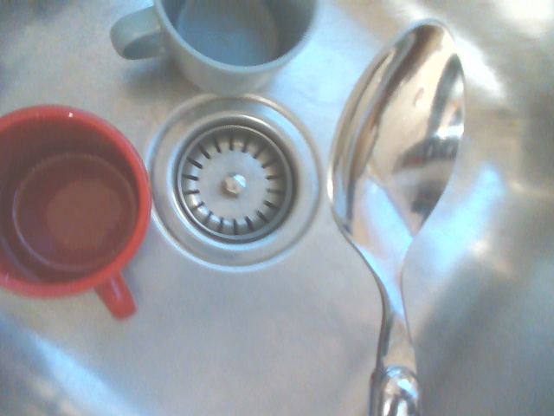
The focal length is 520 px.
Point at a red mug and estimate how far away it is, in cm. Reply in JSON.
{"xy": [75, 194], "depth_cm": 33.7}
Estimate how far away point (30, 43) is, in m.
0.34
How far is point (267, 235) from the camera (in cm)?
35.9
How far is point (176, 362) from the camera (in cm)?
33.7
